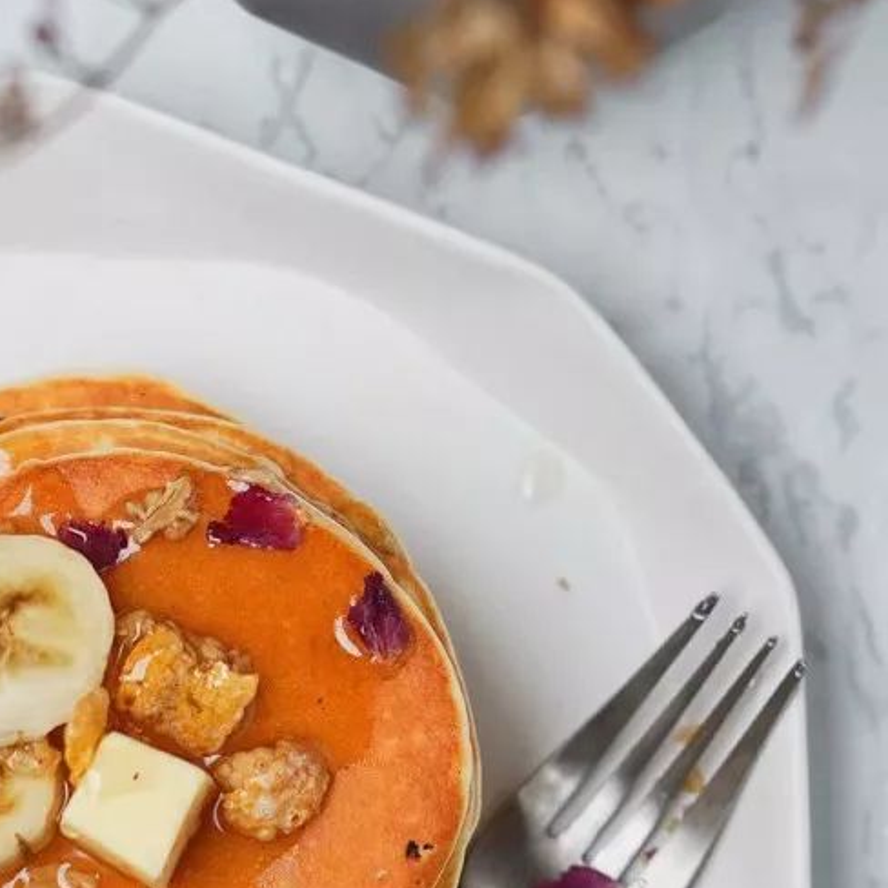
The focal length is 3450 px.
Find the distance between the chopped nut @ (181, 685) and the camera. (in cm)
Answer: Approximately 43.9 cm
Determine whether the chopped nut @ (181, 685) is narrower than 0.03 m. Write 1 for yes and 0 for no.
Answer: 1
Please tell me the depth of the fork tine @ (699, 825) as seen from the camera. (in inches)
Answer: Approximately 18.1 in
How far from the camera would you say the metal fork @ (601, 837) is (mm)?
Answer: Approximately 462 mm
